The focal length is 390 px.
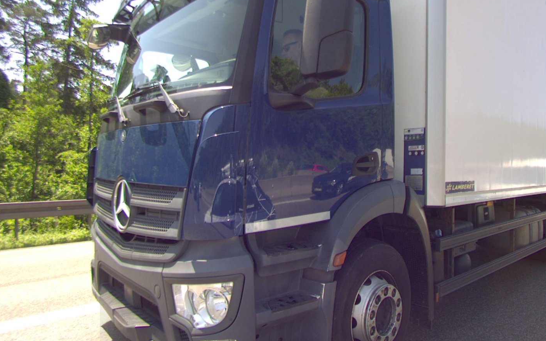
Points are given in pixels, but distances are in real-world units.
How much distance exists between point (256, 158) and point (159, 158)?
2.55 ft

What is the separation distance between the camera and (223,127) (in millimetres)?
2161

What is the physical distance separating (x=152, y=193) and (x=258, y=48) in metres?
1.20

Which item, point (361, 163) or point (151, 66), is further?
point (151, 66)

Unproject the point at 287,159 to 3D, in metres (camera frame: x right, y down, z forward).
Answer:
(0.08, -0.06, 2.21)

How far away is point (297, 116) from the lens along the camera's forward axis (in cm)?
224

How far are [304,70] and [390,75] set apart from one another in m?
0.97

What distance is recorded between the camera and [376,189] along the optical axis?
8.77ft

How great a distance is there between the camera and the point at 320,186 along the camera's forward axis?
2364 mm

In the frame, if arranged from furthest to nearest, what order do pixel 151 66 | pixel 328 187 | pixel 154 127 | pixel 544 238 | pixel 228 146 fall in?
pixel 544 238 → pixel 151 66 → pixel 154 127 → pixel 328 187 → pixel 228 146

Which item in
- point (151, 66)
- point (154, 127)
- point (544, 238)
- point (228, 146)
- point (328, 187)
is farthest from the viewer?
point (544, 238)

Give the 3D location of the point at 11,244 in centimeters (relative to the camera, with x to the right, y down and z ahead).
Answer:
(-491, 133, 733)

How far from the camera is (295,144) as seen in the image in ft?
7.44

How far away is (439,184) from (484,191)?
2.75ft

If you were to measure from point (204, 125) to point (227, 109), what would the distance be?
159mm

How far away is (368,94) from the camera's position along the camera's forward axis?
2747mm

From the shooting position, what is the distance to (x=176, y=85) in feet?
8.30

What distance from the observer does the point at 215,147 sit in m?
2.12

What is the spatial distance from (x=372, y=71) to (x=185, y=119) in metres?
1.36

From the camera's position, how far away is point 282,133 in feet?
7.20

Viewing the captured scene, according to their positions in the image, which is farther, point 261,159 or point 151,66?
point 151,66

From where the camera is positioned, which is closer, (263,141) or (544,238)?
(263,141)

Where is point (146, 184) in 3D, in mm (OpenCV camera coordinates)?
(-885, 92, 2708)
